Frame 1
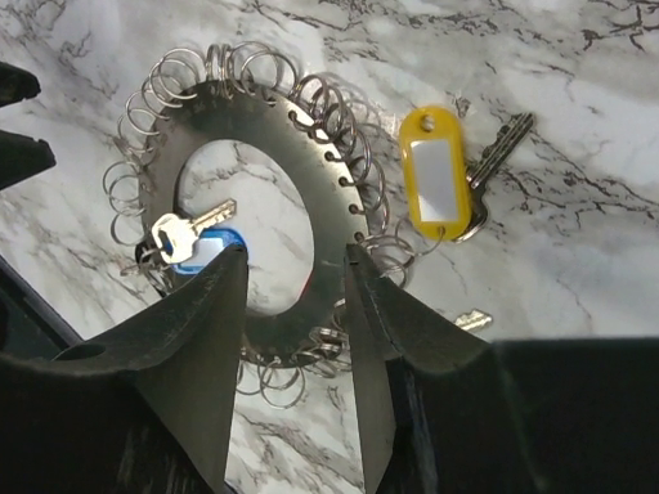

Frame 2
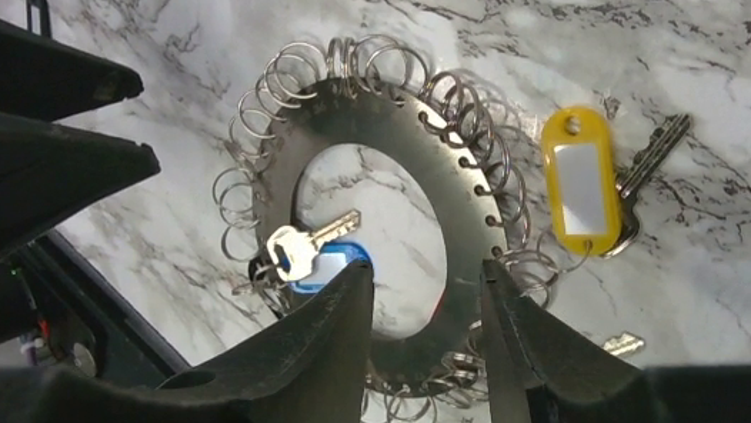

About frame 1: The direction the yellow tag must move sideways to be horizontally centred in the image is left.
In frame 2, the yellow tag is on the right.
